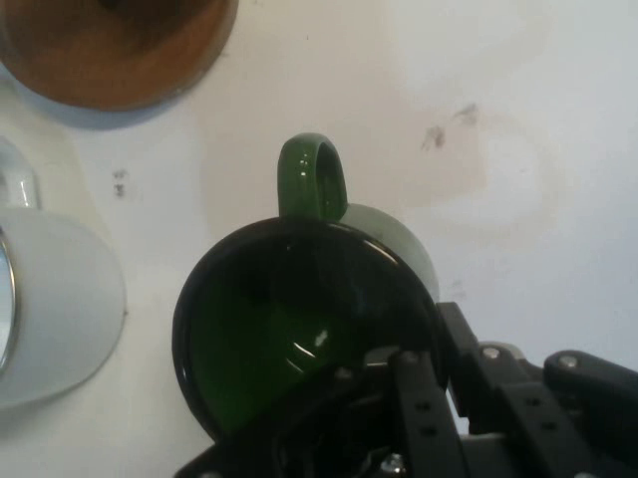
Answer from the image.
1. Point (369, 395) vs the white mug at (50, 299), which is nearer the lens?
Should be point (369, 395).
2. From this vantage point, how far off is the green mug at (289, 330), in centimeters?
About 23.0 cm.
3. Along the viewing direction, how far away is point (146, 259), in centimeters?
That's 33.3 cm.
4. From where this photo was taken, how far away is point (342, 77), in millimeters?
Estimated at 324 mm.
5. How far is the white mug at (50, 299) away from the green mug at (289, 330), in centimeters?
Close to 10.9 cm.
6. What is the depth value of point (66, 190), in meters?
Around 0.343 m.
